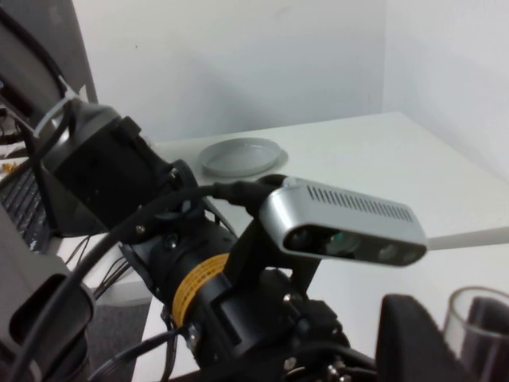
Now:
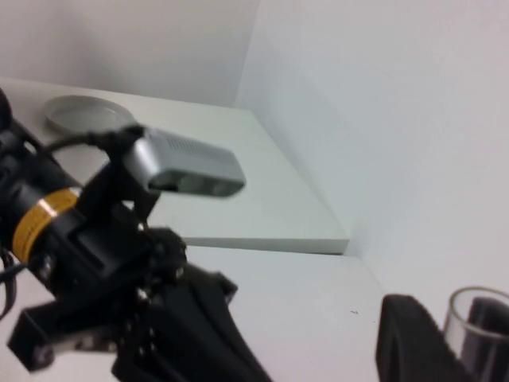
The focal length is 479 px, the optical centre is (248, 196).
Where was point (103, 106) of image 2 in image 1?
[250, 144]
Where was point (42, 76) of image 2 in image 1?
[197, 134]
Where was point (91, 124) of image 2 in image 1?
[242, 163]
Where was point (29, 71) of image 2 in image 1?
[186, 133]
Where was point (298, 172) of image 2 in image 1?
[470, 158]
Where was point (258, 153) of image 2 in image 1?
[416, 149]
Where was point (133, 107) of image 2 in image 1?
[278, 138]
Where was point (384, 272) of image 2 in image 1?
out of view
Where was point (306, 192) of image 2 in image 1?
[485, 178]
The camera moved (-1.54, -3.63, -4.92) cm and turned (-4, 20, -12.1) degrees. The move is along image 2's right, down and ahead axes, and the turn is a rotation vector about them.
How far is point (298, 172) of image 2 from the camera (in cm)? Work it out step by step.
Match in image 1: (470, 158)
Lens distortion: small
Corrected for the turn = (470, 158) rotated by (4, -20, 12.1) degrees = (296, 156)
Disparity in y = 156 − 172 = -16 px
Pixels from centre = 156 − 196 = -40 px
Depth = (focal length × move down − pixels from centre × move ahead) / disparity = (479 × (-3.63) − (-40) × (-4.92)) / (-16) = (-1738.77 − 196.8) / (-16) = -1935.57 / (-16) = 121.0 cm
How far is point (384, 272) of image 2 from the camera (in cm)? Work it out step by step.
Match in image 1: out of view, so can't triangulate
Estimated depth ≈ 84.8 cm
